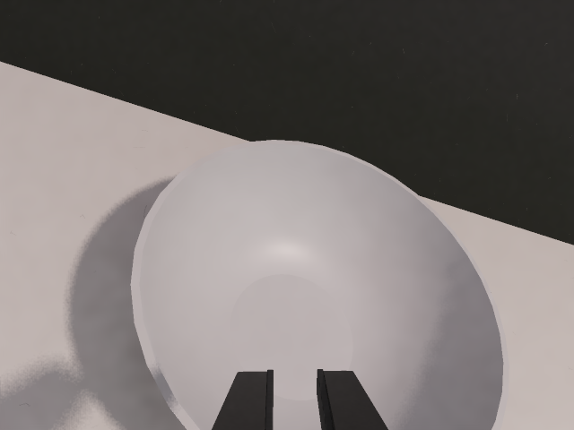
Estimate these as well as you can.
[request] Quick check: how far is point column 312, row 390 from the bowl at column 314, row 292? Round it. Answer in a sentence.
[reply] The estimated distance from the bowl at column 314, row 292 to point column 312, row 390 is 5 centimetres.
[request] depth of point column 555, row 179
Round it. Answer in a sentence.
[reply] The distance from the camera to point column 555, row 179 is 50 centimetres.
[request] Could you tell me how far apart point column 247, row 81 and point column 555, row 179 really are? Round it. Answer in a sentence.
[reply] The 3D distance between point column 247, row 81 and point column 555, row 179 comes to 37 centimetres.
